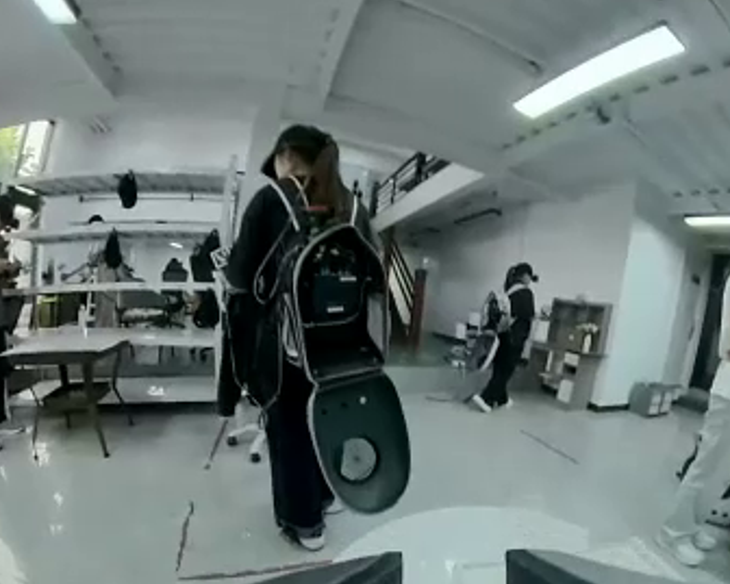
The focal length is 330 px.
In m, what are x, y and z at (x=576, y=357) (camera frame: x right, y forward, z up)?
(2.332, 3.118, -0.624)

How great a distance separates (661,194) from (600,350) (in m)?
2.22

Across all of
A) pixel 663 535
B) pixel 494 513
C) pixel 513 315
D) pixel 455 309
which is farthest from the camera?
pixel 455 309

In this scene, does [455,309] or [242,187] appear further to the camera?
[455,309]

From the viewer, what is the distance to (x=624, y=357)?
3021mm

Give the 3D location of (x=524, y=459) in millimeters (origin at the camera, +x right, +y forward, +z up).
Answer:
(1067, 1849, -1116)

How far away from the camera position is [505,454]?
193.3 cm

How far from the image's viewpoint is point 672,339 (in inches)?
130.64

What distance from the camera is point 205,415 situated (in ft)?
8.01

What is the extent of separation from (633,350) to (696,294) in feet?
6.34

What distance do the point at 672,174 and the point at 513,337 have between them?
2610 millimetres

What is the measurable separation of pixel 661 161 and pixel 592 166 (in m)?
0.76

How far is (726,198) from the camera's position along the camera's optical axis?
2.43 meters

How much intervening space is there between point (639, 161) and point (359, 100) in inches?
111.48

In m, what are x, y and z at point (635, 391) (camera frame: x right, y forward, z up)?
(3.283, 3.018, -1.053)

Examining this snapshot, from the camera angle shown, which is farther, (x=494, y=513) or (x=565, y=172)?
(x=565, y=172)

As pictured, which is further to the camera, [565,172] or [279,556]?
[565,172]

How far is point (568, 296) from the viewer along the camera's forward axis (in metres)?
3.68

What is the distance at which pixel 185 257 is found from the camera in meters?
2.87

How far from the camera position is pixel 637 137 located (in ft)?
7.89

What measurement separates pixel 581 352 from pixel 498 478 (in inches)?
87.87

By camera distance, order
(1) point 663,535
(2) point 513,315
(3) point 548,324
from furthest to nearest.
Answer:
(3) point 548,324, (2) point 513,315, (1) point 663,535

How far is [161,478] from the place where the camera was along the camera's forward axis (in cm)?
155.7
